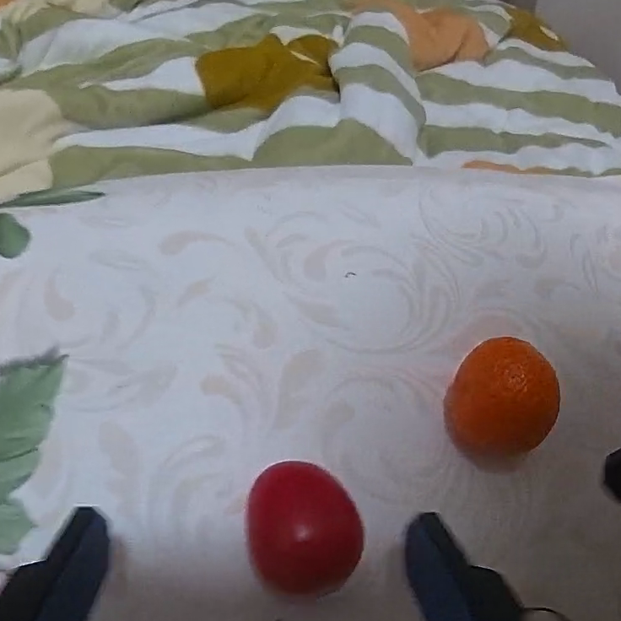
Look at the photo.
To drag the small orange fruit at (504, 397) away from the red round fruit at (306, 535), should I pull it rightward in the picture?
=> Yes
With scissors working up from the picture's bottom, which of the red round fruit at (306, 535) or the small orange fruit at (504, 397) do they reach first?
=> The red round fruit
From the camera's view, to catch the small orange fruit at (504, 397) before it topples sideways into the red round fruit at (306, 535), put the support on its left or right side?
=> Left
If objects in the photo were listed from top to bottom, which of the small orange fruit at (504, 397) or the red round fruit at (306, 535) would come later?
=> The red round fruit
